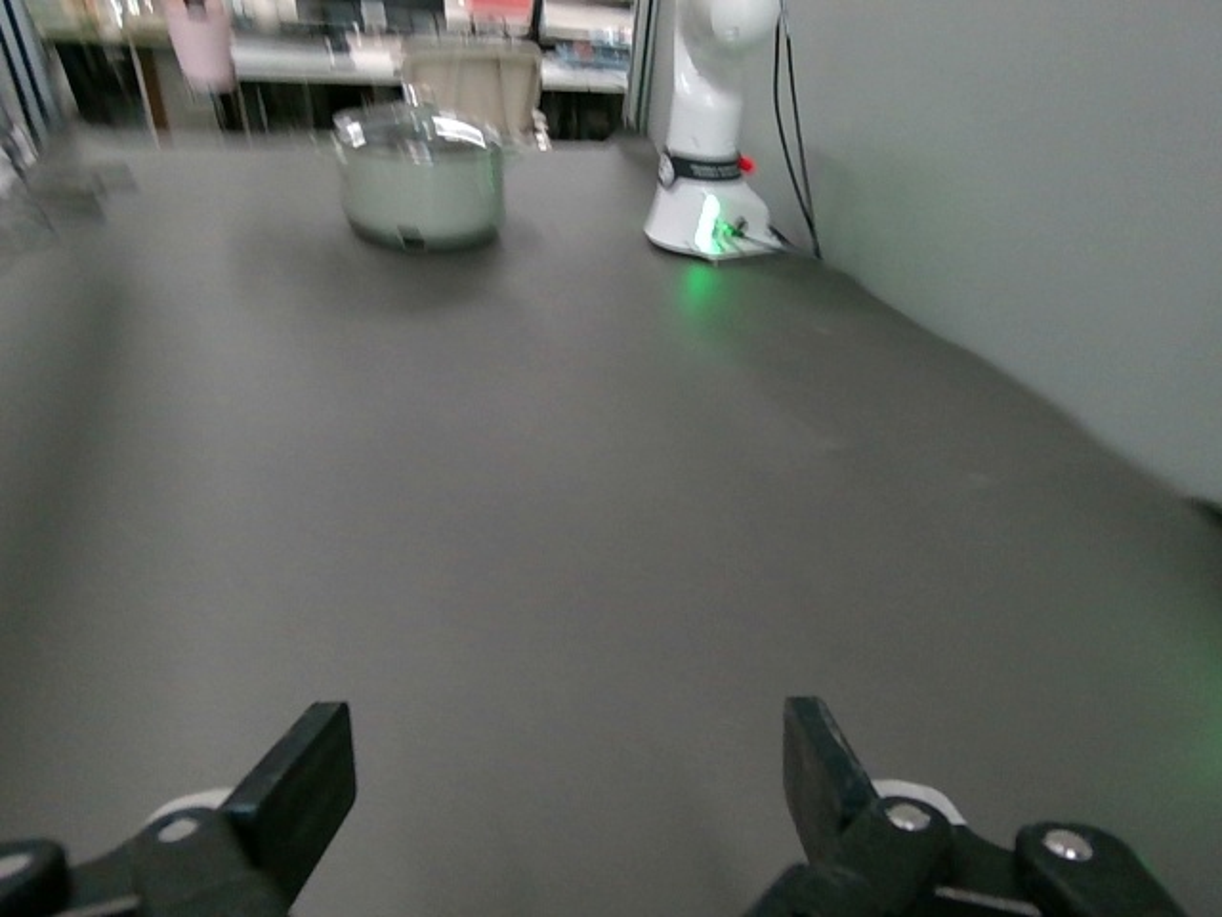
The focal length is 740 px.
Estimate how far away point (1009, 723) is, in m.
0.485
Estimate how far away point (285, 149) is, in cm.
150.6
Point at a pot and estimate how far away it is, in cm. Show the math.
Location: (422, 170)
Opposite edges: (342, 168), (501, 168)
Apparent size = 501 - 342 = 159 px
Physical size ≈ 22.4 cm
Depth = focal length · physical size / apparent size = 740 · 22.4 / 159 = 104.3 cm
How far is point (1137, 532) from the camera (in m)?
0.671
